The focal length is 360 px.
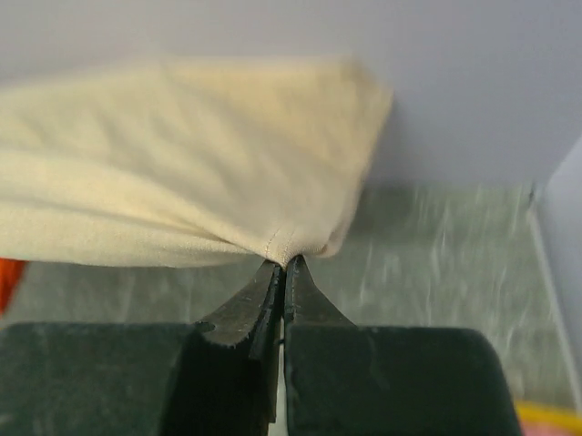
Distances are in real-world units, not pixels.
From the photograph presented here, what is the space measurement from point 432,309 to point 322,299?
1.567ft

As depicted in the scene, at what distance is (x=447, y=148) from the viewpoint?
1.648ft

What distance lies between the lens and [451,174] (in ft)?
1.807

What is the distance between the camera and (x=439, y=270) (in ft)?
1.776

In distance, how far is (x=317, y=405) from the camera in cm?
2.9

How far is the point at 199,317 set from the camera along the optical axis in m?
0.566

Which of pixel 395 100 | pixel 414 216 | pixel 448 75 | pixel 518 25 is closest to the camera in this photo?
pixel 518 25

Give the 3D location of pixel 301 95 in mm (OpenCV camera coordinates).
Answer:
(13, -147, 427)

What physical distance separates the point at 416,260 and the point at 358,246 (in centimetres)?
9.3

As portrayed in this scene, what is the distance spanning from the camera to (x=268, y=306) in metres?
0.089

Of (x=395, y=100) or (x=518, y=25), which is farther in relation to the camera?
(x=395, y=100)

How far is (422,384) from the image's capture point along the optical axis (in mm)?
30

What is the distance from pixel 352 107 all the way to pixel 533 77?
0.658ft

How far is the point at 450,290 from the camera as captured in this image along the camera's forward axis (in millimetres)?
523

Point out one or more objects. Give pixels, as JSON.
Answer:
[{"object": "cloth", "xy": [182, 164]}]

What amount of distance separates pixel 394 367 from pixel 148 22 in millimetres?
453

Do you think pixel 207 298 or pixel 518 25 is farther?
pixel 207 298

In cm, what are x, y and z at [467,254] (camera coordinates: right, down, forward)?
(27.4, 5.7, 54.7)
